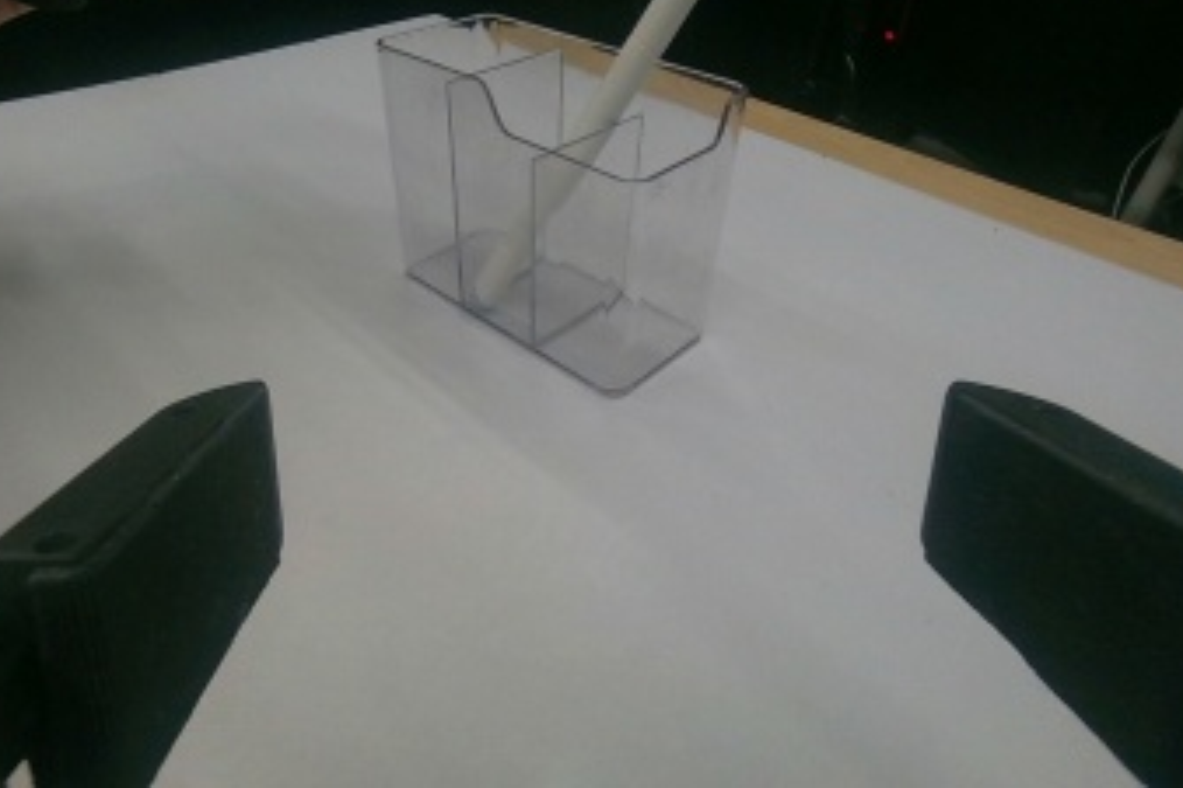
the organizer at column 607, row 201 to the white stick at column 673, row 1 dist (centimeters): 8.0
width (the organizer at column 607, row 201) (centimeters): 13.1
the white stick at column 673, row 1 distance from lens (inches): 10.0
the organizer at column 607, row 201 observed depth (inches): 9.1
